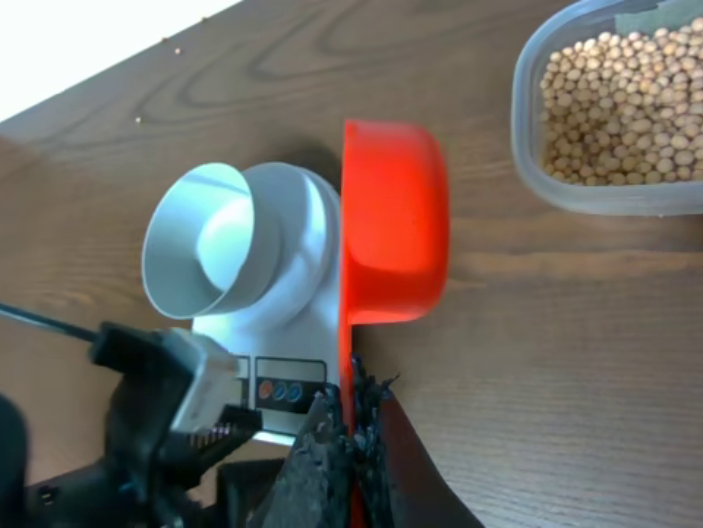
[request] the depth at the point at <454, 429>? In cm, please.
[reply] It's roughly 30.0 centimetres from the lens.
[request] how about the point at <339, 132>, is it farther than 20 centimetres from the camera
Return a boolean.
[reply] true
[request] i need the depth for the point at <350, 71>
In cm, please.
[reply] Looks like 42.1 centimetres.
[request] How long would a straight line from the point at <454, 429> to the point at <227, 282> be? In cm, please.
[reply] Roughly 20.6 centimetres.
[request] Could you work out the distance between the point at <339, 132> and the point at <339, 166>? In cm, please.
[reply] ~3.3 centimetres
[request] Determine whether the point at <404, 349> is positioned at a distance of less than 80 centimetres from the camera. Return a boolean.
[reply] true
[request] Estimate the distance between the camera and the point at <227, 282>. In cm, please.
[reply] Close to 38.6 centimetres.
